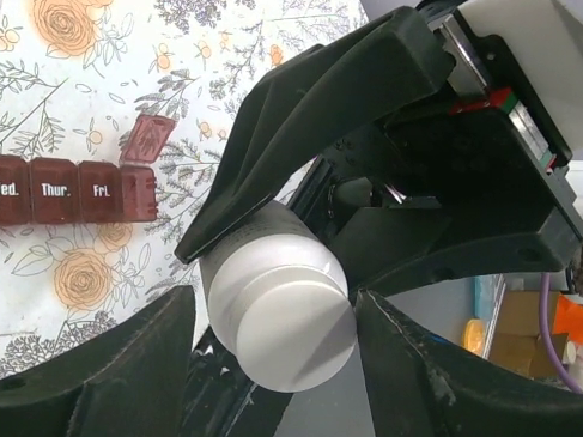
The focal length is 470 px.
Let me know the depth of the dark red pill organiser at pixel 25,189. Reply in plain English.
Along the camera's viewing axis, the dark red pill organiser at pixel 25,189 is 10.4 in out.

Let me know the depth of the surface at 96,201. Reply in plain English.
Along the camera's viewing axis, the surface at 96,201 is 11.6 in out.

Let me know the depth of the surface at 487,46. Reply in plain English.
Along the camera's viewing axis, the surface at 487,46 is 5.3 in out.

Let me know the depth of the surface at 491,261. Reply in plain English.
Along the camera's viewing axis, the surface at 491,261 is 6.4 in out.

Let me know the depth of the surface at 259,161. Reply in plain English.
Along the camera's viewing axis, the surface at 259,161 is 6.4 in out.

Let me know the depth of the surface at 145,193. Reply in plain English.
Along the camera's viewing axis, the surface at 145,193 is 12.7 in out.

